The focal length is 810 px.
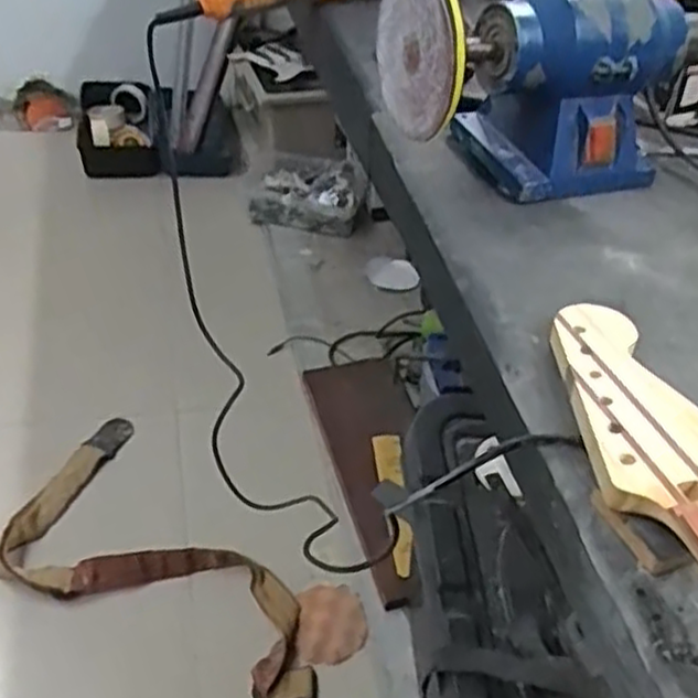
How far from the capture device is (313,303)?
192.2 centimetres

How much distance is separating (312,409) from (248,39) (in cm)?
121.8

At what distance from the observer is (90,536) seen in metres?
1.240

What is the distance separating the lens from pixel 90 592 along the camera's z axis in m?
1.198

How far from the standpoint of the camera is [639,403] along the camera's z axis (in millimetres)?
452

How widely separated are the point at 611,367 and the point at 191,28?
1856mm

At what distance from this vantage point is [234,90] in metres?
2.262

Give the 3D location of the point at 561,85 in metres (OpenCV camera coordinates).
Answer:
(0.166, -0.205, 0.642)

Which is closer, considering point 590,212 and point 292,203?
point 590,212

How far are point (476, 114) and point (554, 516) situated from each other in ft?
1.352

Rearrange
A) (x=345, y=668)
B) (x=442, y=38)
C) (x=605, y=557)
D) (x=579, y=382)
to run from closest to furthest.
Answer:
(x=605, y=557) < (x=579, y=382) < (x=442, y=38) < (x=345, y=668)

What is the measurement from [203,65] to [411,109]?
1729 mm

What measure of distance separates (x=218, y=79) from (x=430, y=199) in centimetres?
171.3

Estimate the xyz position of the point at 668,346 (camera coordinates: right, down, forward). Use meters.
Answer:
(0.214, -0.001, 0.536)

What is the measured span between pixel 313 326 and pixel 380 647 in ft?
2.403

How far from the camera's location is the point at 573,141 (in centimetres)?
65.2

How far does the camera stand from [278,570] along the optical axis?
1237mm

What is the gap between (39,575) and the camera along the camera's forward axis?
1195 millimetres

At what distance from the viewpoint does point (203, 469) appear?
4.371 ft

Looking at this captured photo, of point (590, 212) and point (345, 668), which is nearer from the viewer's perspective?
point (590, 212)

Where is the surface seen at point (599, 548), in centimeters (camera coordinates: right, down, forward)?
(12.9, 10.3, 41.0)

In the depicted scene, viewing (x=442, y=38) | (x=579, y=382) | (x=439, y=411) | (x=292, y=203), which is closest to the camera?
(x=579, y=382)

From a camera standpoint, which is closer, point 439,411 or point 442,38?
point 442,38
